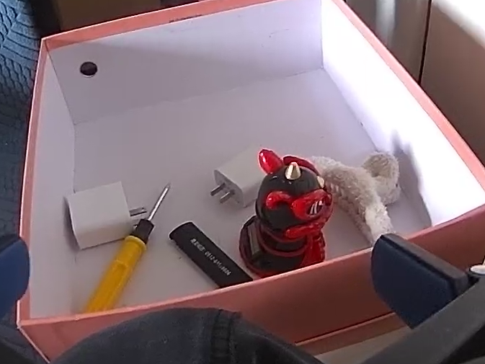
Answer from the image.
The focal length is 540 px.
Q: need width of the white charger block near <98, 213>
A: Probably around 51 mm.
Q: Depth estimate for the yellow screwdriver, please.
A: Close to 407 mm.
